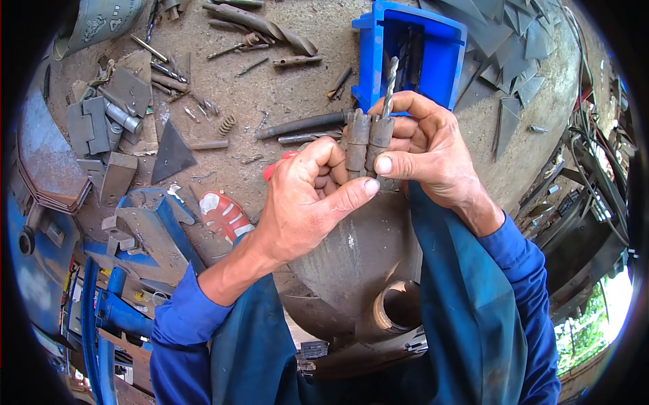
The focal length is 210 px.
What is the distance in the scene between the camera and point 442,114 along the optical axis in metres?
0.151

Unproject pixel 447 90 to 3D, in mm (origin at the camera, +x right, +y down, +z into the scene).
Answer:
(174, -164, 228)

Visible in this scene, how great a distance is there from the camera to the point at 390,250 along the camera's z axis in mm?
390

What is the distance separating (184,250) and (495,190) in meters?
0.994

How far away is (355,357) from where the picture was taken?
1.273 ft

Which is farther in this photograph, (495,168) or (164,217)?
(495,168)

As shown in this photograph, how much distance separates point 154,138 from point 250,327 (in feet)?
1.245

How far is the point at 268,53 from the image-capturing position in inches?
9.28

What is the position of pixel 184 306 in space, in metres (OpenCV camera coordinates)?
(-0.172, 0.124, 0.185)

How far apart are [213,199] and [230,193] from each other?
4.2 centimetres

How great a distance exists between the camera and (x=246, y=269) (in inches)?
7.34

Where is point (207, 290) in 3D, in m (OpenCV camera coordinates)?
(-0.135, 0.097, 0.192)

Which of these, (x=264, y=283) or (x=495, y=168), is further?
(x=495, y=168)

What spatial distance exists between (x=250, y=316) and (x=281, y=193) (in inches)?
8.97

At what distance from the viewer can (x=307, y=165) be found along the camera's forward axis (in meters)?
0.164

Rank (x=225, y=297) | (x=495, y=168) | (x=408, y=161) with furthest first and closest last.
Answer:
(x=495, y=168), (x=225, y=297), (x=408, y=161)

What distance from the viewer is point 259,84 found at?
269 millimetres

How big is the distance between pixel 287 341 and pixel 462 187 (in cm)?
29.4

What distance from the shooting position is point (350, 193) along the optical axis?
17.0 cm

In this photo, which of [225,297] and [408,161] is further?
[225,297]

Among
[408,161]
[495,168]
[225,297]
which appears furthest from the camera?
[495,168]

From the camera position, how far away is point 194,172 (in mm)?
361

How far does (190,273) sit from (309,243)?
0.175 metres
